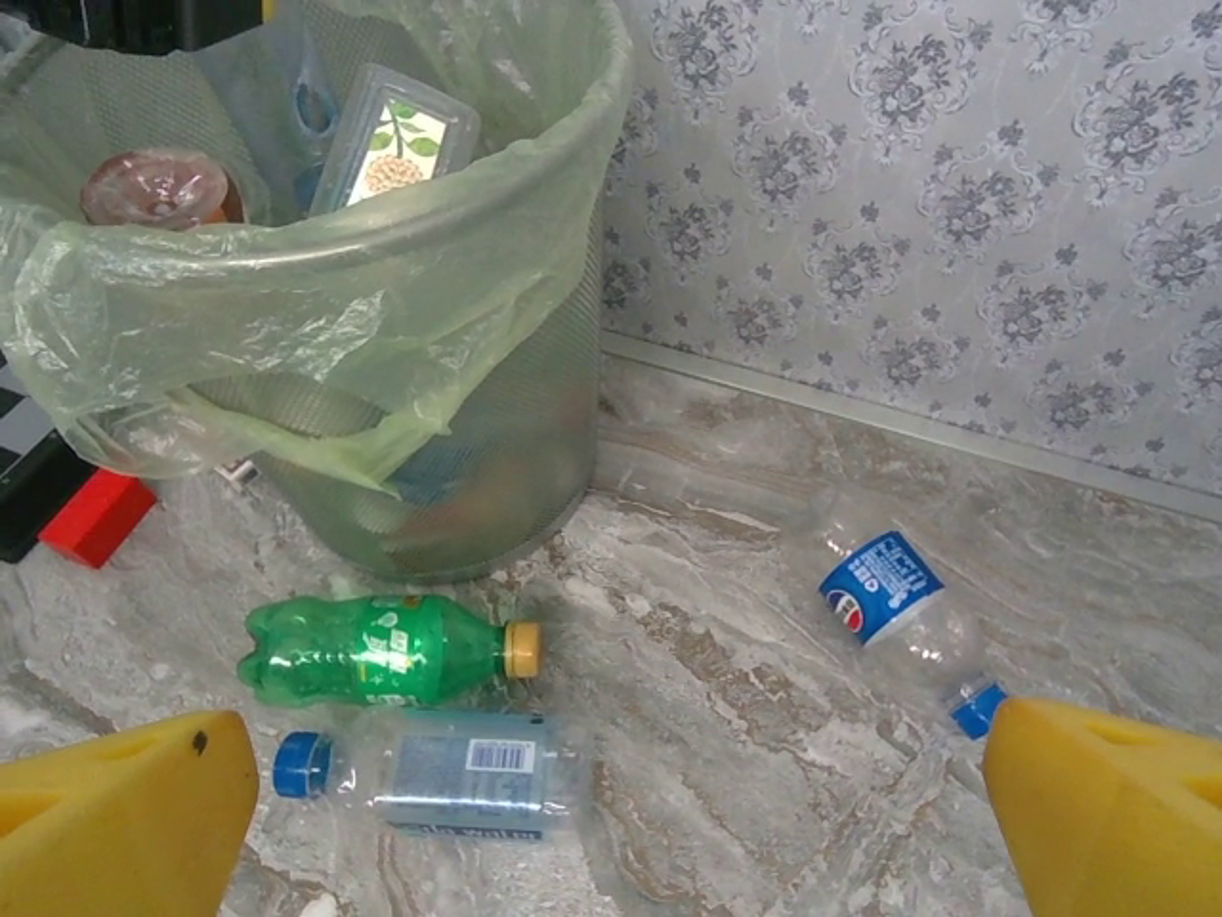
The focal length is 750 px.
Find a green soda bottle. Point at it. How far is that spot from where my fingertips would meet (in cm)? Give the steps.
Where the fingertips would meet: at (622, 741), depth ≈ 9.3 cm
Green soda bottle: at (363, 650), depth ≈ 39.1 cm
Forward = object depth - fingertip depth = 39.1 - 9.3 = 29.8 cm
Right of the fingertips ≈ -13.3 cm
Down from the fingertips ≈ 6.5 cm
Total distance = √(forward² + right² + down²) = √(29.8² + (-13.3)² + 6.5²) = 33.3 cm
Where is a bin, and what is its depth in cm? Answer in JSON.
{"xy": [440, 457], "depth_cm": 34.7}
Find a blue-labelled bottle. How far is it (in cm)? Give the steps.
Location: (913, 629)
Opposite edges: (868, 650), (942, 581)
Apparent span = √((942 - 868)² + (650 - 581)²) = 101 px
Physical span ≈ 5.6 cm
Depth = focal length · physical span / apparent span = 750 · 5.6 / 101 = 41.6 cm
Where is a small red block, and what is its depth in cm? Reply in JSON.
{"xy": [107, 507], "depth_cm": 48.3}
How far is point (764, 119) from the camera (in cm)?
44.3
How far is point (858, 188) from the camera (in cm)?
45.3
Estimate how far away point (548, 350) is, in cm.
35.3
